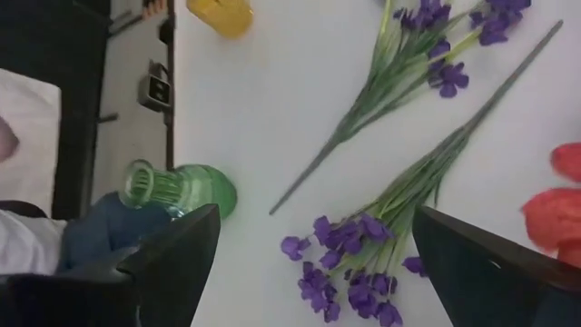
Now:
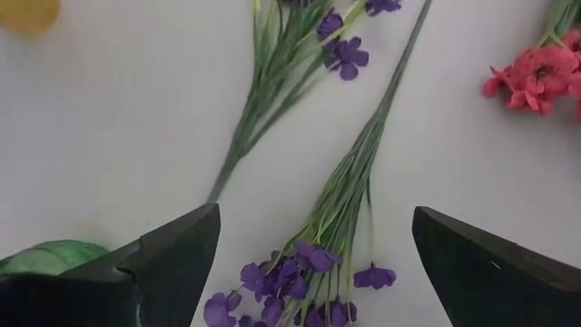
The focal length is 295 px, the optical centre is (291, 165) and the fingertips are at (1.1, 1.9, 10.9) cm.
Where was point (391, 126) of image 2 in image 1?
[474, 143]
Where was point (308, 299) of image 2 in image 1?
[359, 262]
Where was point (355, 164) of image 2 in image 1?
[430, 167]
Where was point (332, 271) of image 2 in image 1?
[385, 246]
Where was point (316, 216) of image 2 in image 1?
[384, 199]
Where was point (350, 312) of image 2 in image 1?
[391, 284]
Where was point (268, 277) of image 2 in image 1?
[333, 231]
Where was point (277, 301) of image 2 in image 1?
[335, 253]
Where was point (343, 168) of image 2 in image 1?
[417, 167]
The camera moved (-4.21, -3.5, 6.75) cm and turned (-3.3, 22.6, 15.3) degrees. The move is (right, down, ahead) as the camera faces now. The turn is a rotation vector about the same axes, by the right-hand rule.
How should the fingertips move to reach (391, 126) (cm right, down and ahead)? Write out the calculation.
Same point in image 1: (474, 143)
Lens distortion: small
Without the rotation = (474, 143) rotated by (3.3, -22.6, -15.3) degrees = (329, 103)
Shift in x = 329 − 391 = -62 px
Pixels from centre = 329 − 291 = 38 px
Depth = (focal length × move right − pixels from centre × move ahead) / shift = (295 × (-4.21) − 38 × 6.75) / (-62) = (-1241.95 − 256.5) / (-62) = -1498.45 / (-62) = 24.2 cm
Right of the camera = (x − centre x) × depth / focal length = (391 − 291) × 24.2 / 295 = 8.2 cm
Down from the camera = (y − centre y) × depth / focal length = (126 − 165) × 24.2 / 295 = -3.2 cm
Offset = (right, down, depth) − fingertips = (8.2, -3.2, 24.2) − (1.1, 1.9, 10.9) = (7.1, -5.1, 13.3) cm
If I closed now, would that point be between the fingertips? no
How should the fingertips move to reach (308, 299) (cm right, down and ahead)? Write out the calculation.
Same point in image 1: (359, 262)
Lens distortion: small
Without the rotation = (359, 262) rotated by (3.3, -22.6, -15.3) degrees = (262, 236)
Shift in y = 236 − 299 = -63 px
Pixels from centre = 236 − 165 = 71 px
Depth = (focal length × move down − pixels from centre × move ahead) / shift = (295 × (-3.5) − 71 × 6.75) / (-63) = (-1032.5 − 479.25) / (-63) = -1511.75 / (-63) = 24.0 cm
Right of the camera = (x − centre x) × depth / focal length = (308 − 291) × 24.0 / 295 = 1.4 cm
Down from the camera = (y − centre y) × depth / focal length = (299 − 165) × 24.0 / 295 = 10.9 cm
Offset = (right, down, depth) − fingertips = (1.4, 10.9, 24.0) − (1.1, 1.9, 10.9) = (0.3, 9.0, 13.1) cm
If I closed now, would that point be between the fingertips? no
